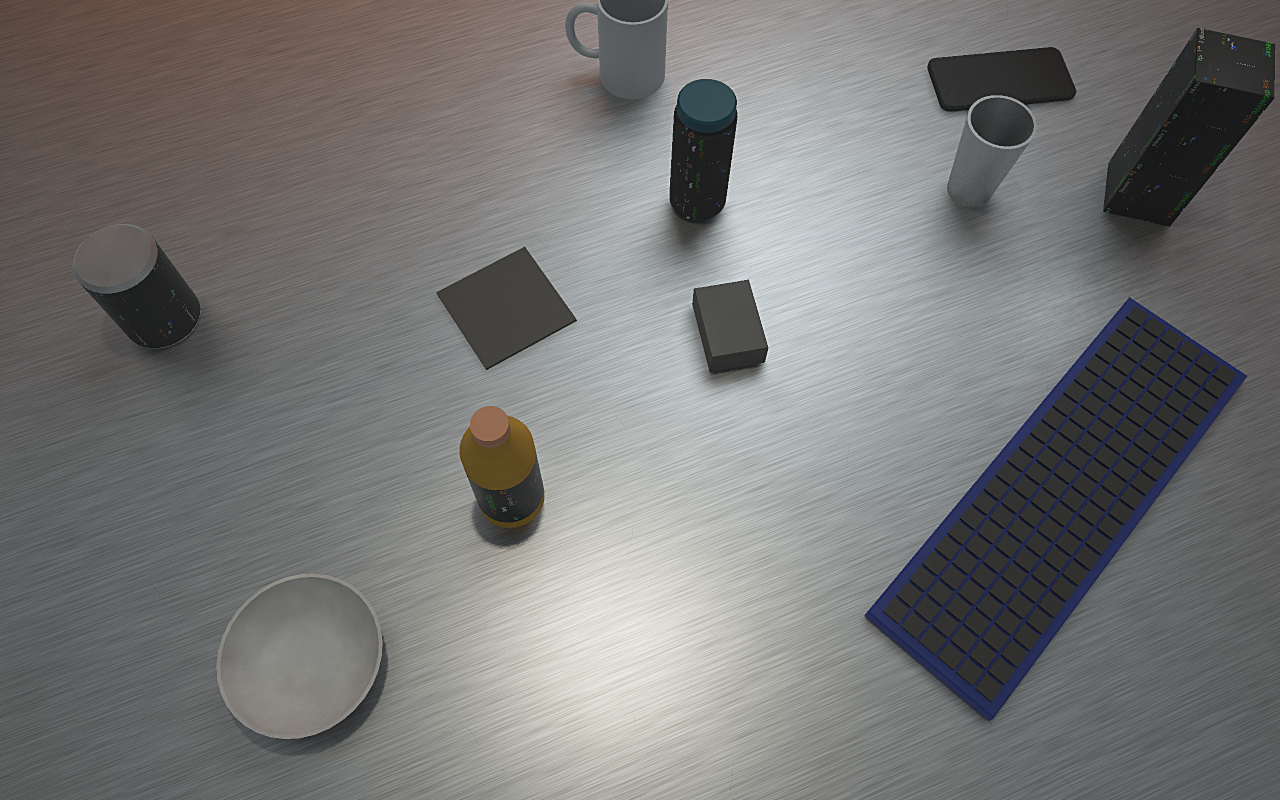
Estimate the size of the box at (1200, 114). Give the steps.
True span ≈ 19.9 cm
Edge pixels: (1132, 217), (1251, 39)
Apparent span = sqrt((1251 - 1132)^2 + (217 - 39)^2) = 214 px
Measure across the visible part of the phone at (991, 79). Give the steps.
True span ≈ 15.7 cm
Edge pixels: (933, 85), (1068, 72)
Apparent span = sqrt((1068 - 933)^2 + (85 - 72)^2) = 136 px
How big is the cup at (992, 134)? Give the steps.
True span ≈ 11.2 cm
Edge pixels: (950, 195), (1017, 100)
Apparent span = sqrt((1017 - 950)^2 + (195 - 100)^2) = 116 px
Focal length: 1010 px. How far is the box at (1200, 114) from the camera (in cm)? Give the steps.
Distance from the camera = focal length * true span / apparent span = 1010 * 19.9 / 214 = 93.9 cm
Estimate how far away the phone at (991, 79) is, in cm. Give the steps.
Distance from the camera = focal length * true span / apparent span = 1010 * 15.7 / 136 = 116.6 cm
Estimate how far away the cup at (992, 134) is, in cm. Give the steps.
Distance from the camera = focal length * true span / apparent span = 1010 * 11.2 / 116 = 97.5 cm
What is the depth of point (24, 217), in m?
1.052
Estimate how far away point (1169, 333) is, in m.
0.983
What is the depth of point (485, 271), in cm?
102.4
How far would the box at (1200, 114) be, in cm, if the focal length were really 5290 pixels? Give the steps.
Distance from the camera = focal length * true span / apparent span = 5290 * 19.9 / 214 = 491.9 cm
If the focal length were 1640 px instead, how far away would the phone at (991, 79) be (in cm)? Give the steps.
Distance from the camera = focal length * true span / apparent span = 1640 * 15.7 / 136 = 189.3 cm
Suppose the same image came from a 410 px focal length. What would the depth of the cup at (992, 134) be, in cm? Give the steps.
Distance from the camera = focal length * true span / apparent span = 410 * 11.2 / 116 = 39.6 cm
